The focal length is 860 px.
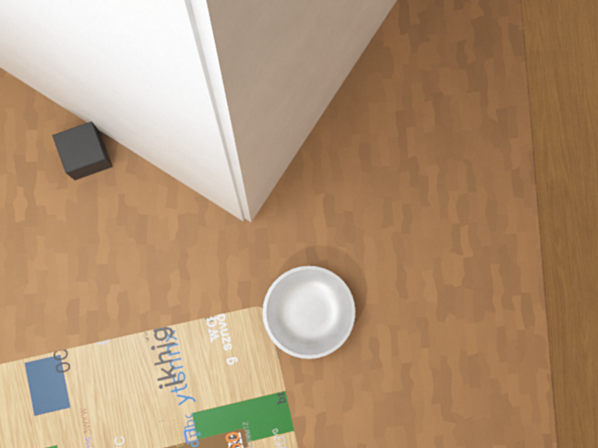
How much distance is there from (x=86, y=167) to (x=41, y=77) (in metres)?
0.110

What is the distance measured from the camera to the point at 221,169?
0.649m

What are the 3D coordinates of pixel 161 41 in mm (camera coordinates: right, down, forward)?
(-63, -84, 396)

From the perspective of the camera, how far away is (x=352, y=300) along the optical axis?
861 mm

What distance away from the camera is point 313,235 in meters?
0.892

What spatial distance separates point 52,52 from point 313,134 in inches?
13.78

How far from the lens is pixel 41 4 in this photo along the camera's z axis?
1.578 feet

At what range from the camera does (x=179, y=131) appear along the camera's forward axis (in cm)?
60.2

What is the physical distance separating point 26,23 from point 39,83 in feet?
0.907

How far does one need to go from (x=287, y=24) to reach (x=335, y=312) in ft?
1.480

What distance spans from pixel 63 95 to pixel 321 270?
29.8 cm

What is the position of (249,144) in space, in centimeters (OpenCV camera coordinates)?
(-3.4, -5.5, 59.4)

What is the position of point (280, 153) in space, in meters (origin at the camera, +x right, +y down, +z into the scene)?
(-0.017, -0.064, 0.778)

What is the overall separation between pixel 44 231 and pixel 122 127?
17.9 cm

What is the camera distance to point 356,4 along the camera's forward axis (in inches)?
26.39

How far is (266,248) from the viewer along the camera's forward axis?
888mm

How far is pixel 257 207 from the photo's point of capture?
34.30 inches

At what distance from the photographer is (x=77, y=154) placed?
0.855 m
